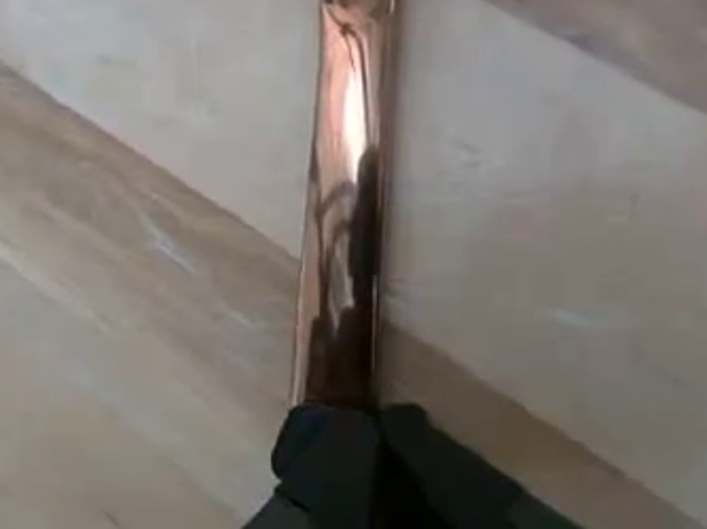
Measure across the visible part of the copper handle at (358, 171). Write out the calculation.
Actual span ≈ 1.2 cm
Edge pixels: (311, 168), (387, 173)
Span in the image = √((387 − 311)² + (173 − 168)²) = 76 px
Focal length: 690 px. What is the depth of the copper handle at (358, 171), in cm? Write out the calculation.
Distance = focal length × actual span / span in the image = 690 × 1.2 / 76 = 10.9 cm
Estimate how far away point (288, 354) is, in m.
0.106
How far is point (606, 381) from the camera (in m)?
0.092
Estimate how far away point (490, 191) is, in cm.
9.4
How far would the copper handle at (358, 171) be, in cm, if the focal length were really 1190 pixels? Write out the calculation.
Distance = focal length × actual span / span in the image = 1190 × 1.2 / 76 = 18.8 cm
